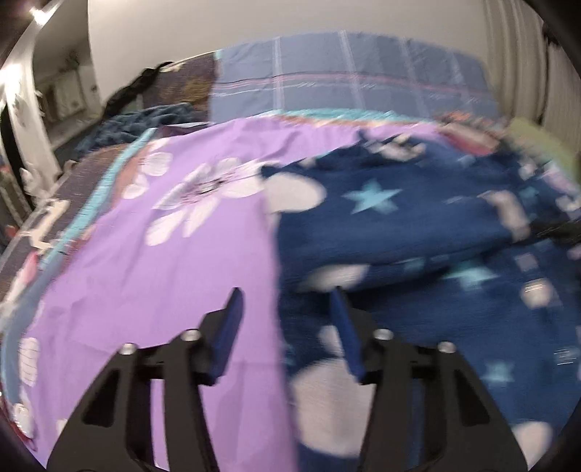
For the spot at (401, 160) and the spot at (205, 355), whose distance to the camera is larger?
Ranking the spot at (401, 160) and the spot at (205, 355) by depth, the farther comes out as the spot at (401, 160).

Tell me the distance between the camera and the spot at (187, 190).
The picture puts the spot at (187, 190) at a depth of 0.373 m.

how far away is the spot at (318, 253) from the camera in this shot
The camera sees the spot at (318, 253) at a depth of 0.161 m.

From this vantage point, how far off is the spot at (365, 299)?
The distance from the camera to the spot at (365, 299) is 0.140 m.

